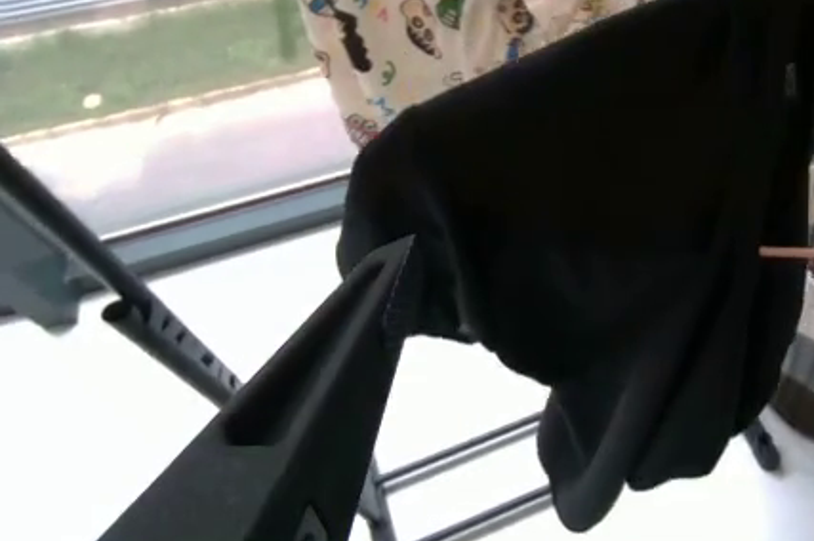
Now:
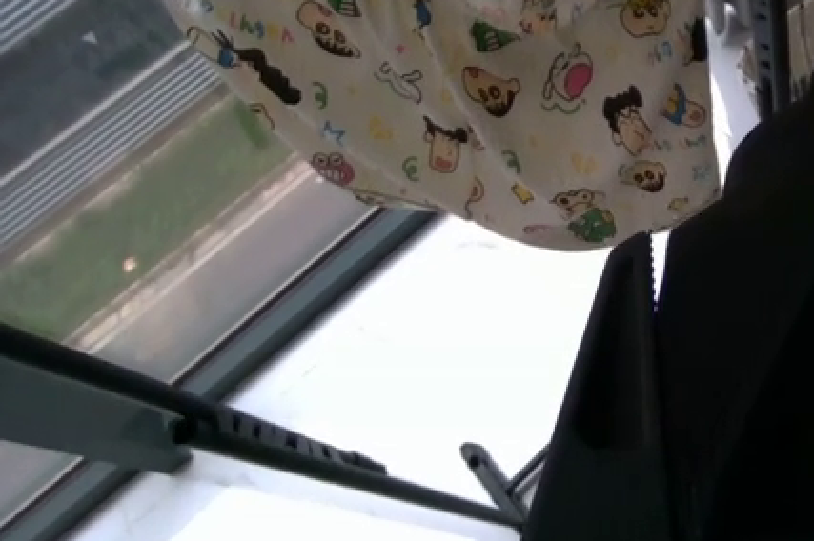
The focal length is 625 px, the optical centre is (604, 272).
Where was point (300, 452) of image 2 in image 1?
[206, 368]
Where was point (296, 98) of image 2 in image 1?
[366, 67]
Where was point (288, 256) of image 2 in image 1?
[253, 160]
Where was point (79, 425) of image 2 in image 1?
out of view
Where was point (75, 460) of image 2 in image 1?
out of view
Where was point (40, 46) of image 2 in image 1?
out of view
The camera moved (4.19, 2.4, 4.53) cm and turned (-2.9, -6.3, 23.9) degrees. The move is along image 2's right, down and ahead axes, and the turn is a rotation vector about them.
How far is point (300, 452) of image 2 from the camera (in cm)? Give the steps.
Same point in image 1: (206, 368)
Lens distortion: small
With the camera's turn undone = (206, 368) rotated by (2.9, 6.3, -23.9) degrees = (359, 461)
Disparity in x = 359 - 300 = 59 px
Pixels from centre = 359 - 604 = -245 px
Depth = (focal length × move right - pixels from centre × move ahead) / disparity = (625 × 4.19 - (-245) × 4.53) / 59 = (2618.75 - (-1109.85)) / 59 = 3728.6 / 59 = 63.2 cm
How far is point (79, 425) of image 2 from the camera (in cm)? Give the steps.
Same point in image 1: out of view, so can't triangulate
Depth by eye ≈ 121.7 cm
